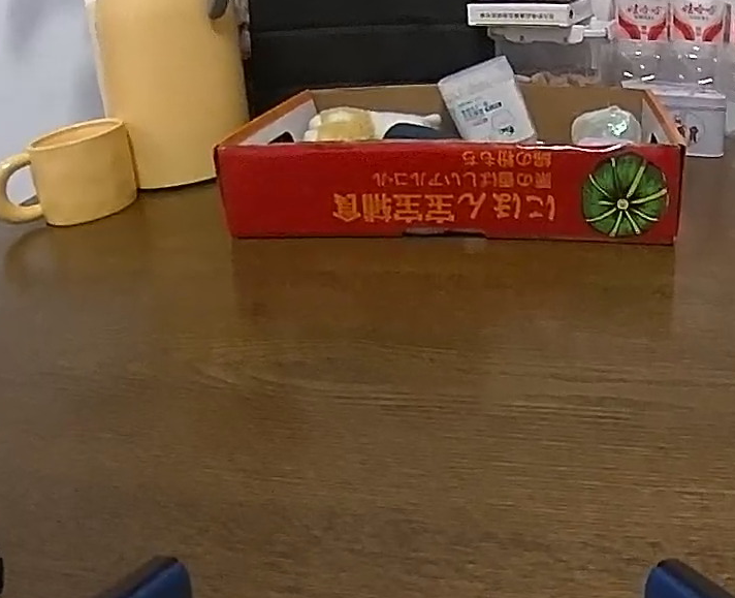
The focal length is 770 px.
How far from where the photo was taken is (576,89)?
656mm

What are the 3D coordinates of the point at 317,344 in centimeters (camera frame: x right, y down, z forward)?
(-2.6, 2.4, 40.5)

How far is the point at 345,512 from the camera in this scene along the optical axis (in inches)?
11.17

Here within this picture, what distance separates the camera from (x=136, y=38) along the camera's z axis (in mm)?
644

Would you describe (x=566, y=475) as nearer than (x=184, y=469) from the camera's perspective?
Yes

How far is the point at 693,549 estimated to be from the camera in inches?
9.60

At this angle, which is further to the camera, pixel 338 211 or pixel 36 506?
pixel 338 211

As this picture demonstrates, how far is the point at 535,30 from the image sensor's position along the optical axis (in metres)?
0.669

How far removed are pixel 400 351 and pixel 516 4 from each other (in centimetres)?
41.5

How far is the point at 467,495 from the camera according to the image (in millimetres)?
286

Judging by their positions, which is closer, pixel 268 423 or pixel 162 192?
pixel 268 423

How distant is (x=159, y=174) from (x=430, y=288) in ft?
1.153

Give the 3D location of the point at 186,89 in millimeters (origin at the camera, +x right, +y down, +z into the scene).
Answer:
(-165, -192, 669)

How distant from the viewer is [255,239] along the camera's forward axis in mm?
554

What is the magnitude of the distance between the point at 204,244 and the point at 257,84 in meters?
0.314

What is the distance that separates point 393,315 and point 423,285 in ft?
0.130

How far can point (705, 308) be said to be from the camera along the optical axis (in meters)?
0.405
